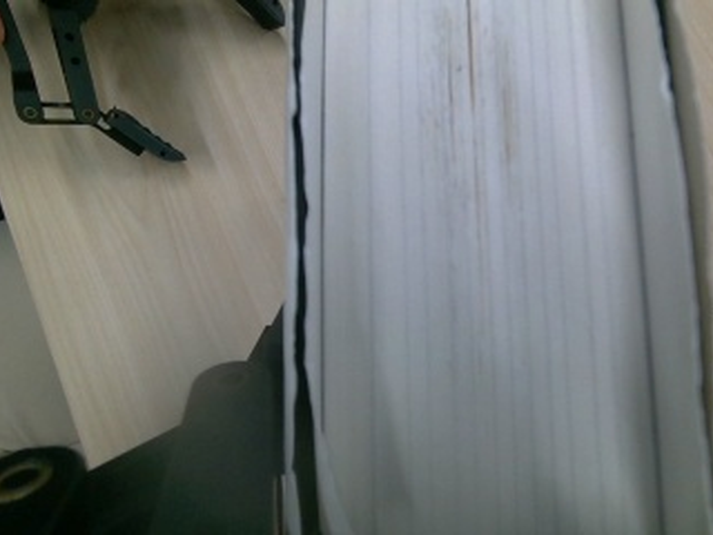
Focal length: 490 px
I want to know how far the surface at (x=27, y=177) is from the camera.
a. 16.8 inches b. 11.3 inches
b.
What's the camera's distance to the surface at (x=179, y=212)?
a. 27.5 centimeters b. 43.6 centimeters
a.
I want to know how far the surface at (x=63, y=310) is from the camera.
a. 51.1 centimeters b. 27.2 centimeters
b.
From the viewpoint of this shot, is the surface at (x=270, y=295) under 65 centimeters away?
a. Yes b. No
a.
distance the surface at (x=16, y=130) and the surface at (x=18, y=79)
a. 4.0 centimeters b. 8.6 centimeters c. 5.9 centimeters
b.
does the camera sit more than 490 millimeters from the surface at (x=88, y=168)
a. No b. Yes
a.
